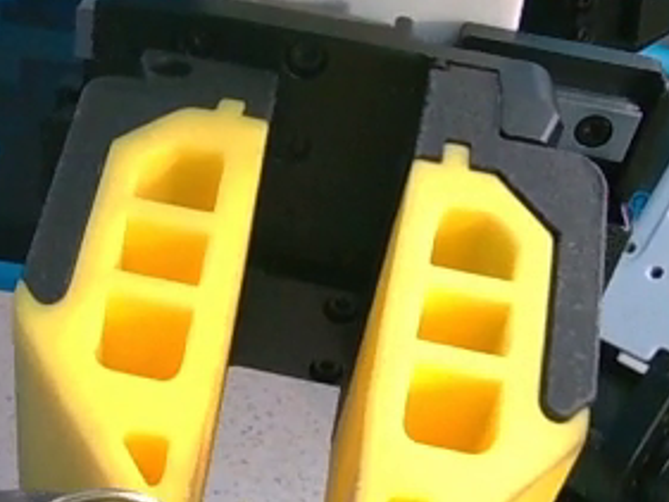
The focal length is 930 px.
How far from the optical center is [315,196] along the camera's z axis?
15.5 centimetres

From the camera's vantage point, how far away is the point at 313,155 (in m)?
0.150

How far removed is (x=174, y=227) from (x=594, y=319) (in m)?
0.053

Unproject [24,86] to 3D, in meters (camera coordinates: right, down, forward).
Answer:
(-0.242, -0.129, 0.707)

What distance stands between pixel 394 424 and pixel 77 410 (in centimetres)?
3.5

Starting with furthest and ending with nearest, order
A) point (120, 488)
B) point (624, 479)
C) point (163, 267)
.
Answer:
point (624, 479) > point (163, 267) > point (120, 488)

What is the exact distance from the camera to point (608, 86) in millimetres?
158

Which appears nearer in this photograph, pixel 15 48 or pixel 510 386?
pixel 510 386

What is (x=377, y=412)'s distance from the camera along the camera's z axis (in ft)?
0.343

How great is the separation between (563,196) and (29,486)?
79 mm

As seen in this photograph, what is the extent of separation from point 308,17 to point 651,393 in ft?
1.035

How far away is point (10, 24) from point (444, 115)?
2.081ft

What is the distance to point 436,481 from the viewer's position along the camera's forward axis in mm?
102

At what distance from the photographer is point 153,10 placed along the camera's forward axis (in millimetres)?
138

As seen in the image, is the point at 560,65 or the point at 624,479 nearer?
the point at 560,65

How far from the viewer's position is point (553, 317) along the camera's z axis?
11.6 cm

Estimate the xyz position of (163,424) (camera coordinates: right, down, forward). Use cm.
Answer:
(-1.9, 1.9, 10.0)

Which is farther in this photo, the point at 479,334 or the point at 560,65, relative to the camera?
the point at 560,65

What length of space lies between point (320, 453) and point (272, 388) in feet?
0.242

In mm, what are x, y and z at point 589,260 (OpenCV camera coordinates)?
(32, 1, 123)

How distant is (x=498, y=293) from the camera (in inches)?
4.61

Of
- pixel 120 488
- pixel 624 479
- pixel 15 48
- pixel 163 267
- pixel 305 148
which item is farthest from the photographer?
pixel 15 48

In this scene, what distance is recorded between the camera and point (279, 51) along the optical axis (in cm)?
14.1
